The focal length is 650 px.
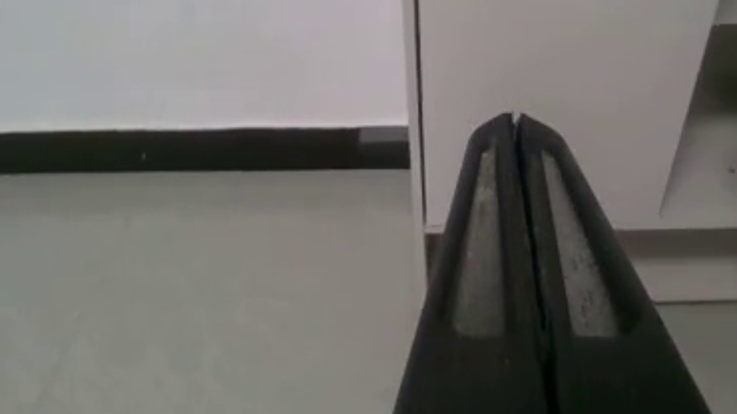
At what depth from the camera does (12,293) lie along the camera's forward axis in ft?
2.29

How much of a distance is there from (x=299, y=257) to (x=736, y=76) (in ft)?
1.66

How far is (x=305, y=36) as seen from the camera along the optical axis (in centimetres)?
67.0

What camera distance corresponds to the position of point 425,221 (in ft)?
1.78

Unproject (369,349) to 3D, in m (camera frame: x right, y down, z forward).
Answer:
(0.002, 0.132, 0.614)

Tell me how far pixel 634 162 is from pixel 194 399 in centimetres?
42.9

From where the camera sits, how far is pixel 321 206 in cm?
73.0

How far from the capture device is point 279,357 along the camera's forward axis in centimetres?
61.8

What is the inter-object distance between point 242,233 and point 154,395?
18.4 centimetres

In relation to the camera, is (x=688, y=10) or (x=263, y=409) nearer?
(x=688, y=10)

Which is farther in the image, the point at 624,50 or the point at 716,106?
the point at 716,106

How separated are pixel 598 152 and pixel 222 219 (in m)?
0.42

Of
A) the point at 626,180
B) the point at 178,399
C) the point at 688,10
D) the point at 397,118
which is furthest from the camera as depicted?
the point at 397,118

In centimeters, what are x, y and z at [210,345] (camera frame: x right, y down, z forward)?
(-14.5, 12.8, 63.4)

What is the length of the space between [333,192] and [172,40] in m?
0.23

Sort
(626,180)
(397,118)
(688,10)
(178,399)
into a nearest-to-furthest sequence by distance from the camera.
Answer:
(688,10), (626,180), (178,399), (397,118)

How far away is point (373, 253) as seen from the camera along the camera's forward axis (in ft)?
2.24

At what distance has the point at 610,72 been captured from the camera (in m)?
0.43

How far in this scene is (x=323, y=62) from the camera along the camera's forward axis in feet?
2.26

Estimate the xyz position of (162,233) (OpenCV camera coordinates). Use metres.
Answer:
(-0.218, 0.027, 0.728)

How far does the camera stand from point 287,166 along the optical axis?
0.77 m

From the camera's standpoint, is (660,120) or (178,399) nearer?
(660,120)

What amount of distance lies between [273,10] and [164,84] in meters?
0.15
